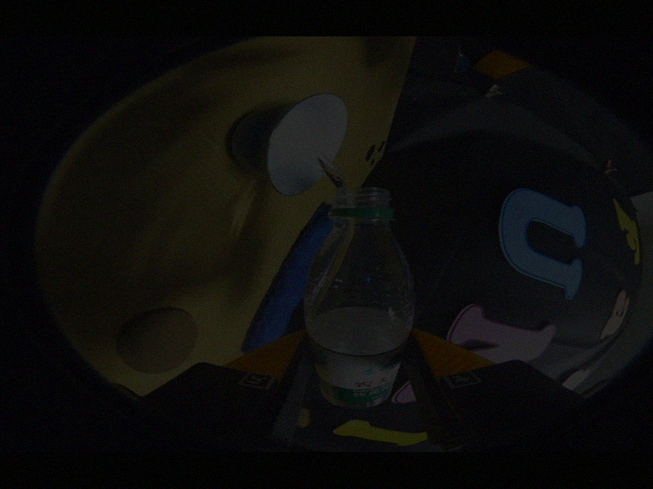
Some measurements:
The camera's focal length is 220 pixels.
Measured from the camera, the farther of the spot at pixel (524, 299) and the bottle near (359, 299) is the spot at pixel (524, 299).
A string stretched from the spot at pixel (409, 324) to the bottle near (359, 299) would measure 1.5 inches.
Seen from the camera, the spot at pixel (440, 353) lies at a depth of 3.7 inches.
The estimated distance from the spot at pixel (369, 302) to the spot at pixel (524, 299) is 22.1 inches.
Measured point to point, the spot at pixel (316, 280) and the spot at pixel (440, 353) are 3.2 inches apart.
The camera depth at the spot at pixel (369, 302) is 4.0 inches.
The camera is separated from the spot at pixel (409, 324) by 4.3 inches.
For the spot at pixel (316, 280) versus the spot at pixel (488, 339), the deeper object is the spot at pixel (488, 339).
